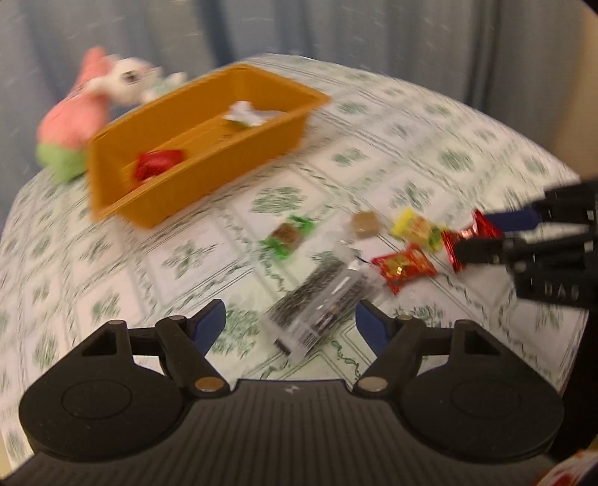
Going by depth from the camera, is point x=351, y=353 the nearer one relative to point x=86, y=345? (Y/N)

N

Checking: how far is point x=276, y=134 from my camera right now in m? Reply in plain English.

I'd estimate 0.281m.

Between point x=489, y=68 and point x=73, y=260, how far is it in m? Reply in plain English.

Straight line: 1.481m.

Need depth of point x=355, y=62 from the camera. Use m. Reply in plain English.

That's 0.814m.

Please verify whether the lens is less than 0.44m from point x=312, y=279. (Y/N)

Y

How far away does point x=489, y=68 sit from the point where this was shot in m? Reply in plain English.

Looks like 0.825m.

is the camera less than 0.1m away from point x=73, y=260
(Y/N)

N

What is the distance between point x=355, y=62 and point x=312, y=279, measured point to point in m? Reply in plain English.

Best guess: 0.913m.

